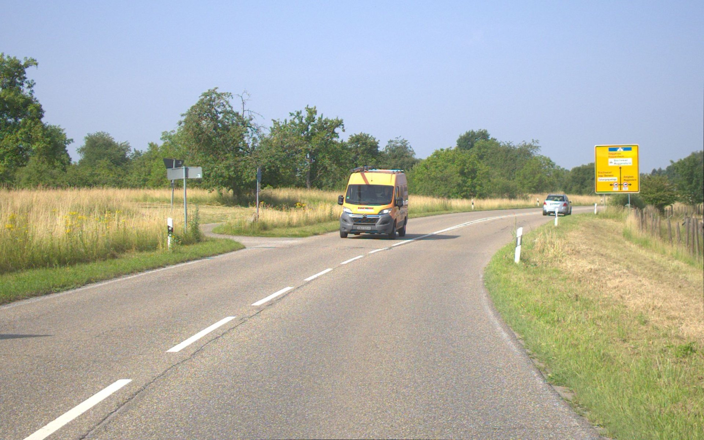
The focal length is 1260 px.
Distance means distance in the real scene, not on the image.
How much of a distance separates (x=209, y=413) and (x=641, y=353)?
5.13m

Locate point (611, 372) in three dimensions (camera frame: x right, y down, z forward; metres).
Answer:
(2.21, 1.32, 10.60)

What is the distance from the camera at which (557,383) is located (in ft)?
36.0

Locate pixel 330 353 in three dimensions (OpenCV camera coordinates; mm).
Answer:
(-194, 1399, 12854)

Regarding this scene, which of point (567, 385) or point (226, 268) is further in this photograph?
point (226, 268)

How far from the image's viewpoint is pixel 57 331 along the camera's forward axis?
1478cm

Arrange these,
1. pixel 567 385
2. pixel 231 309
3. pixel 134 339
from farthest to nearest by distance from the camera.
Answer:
pixel 231 309
pixel 134 339
pixel 567 385

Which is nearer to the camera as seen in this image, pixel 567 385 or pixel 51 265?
pixel 567 385

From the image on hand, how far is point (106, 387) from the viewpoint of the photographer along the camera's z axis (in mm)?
10208

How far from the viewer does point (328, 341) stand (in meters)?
13.8

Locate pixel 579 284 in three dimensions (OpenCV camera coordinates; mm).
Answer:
(4393, 1314, 23986)

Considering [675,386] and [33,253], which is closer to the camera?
[675,386]

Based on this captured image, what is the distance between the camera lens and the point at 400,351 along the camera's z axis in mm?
13029

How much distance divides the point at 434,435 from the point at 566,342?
502 cm

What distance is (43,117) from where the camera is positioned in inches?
2582

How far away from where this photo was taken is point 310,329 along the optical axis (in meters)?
15.2

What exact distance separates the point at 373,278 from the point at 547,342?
39.5ft

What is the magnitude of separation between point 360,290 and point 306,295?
191cm

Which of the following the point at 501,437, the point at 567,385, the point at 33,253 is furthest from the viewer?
the point at 33,253

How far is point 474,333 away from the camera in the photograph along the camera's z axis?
14.9 m

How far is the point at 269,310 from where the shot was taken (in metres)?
17.9

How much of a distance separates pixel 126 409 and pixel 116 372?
1914mm

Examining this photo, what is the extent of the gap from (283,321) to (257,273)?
32.3ft
